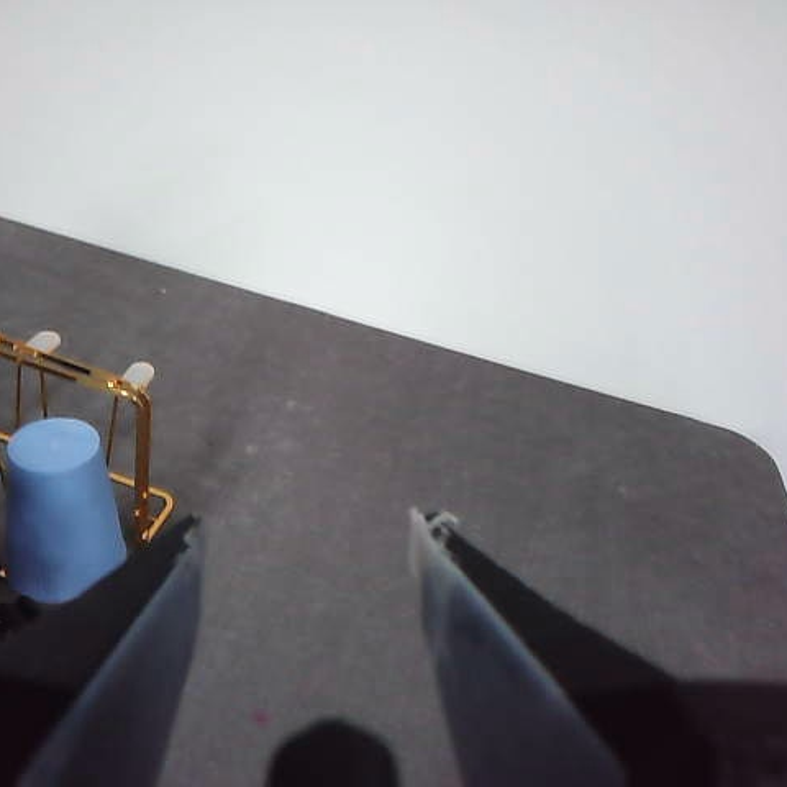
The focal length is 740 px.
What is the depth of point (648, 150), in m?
0.735
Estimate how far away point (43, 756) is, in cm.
6.8
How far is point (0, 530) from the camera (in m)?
0.587
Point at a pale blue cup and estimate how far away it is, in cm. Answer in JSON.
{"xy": [64, 523], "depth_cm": 47.6}
